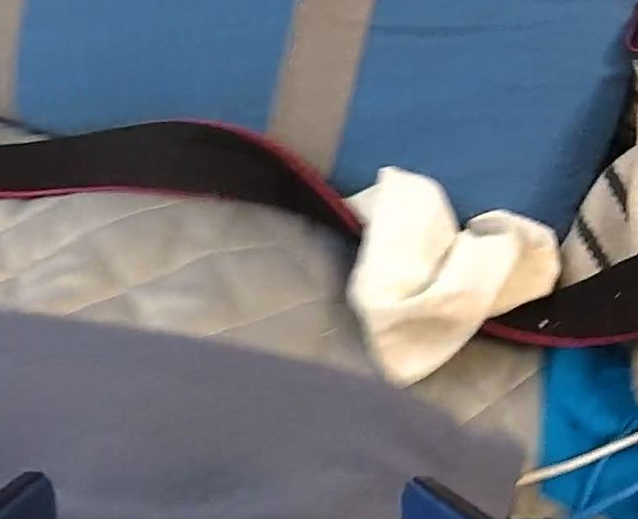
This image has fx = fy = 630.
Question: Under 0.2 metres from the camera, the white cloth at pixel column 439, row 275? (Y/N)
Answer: N

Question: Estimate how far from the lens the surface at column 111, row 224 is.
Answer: From where the picture was taken, the surface at column 111, row 224 is about 32 centimetres away.

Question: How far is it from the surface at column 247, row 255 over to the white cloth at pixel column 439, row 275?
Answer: The actual distance between the surface at column 247, row 255 and the white cloth at pixel column 439, row 275 is close to 10 centimetres.

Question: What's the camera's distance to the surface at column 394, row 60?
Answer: The estimated depth of the surface at column 394, row 60 from the camera is 35 centimetres.

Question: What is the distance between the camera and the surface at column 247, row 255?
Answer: The camera is separated from the surface at column 247, row 255 by 33 centimetres.

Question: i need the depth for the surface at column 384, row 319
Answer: In camera coordinates, the surface at column 384, row 319 has a depth of 30 centimetres.

